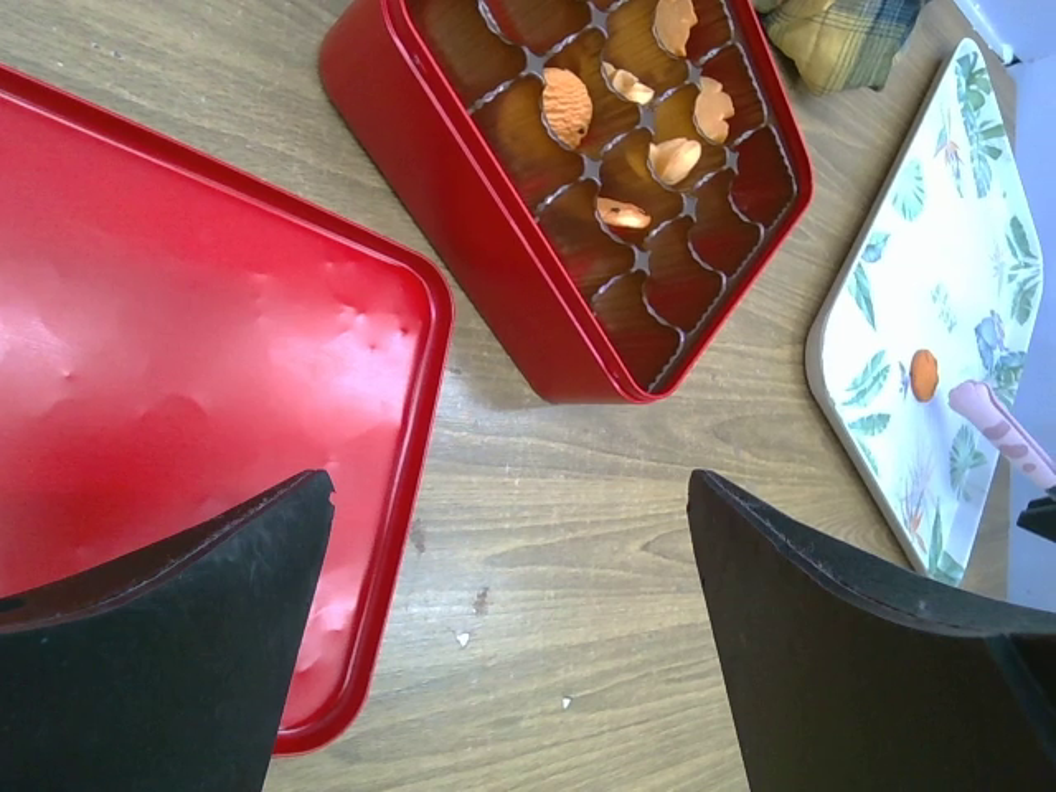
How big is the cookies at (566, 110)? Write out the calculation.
Physical size ≈ 3.0 cm
Edge pixels: (566, 70), (566, 147)
Apparent size = 147 - 70 = 77 px
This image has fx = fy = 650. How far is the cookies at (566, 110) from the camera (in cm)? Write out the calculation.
Depth = focal length * physical size / apparent size = 650 * 3.0 / 77 = 25.3 cm
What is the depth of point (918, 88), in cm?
56.7
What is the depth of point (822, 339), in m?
0.425
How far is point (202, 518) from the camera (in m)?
0.212
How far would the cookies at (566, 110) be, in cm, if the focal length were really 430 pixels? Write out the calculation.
Depth = focal length * physical size / apparent size = 430 * 3.0 / 77 = 16.8 cm
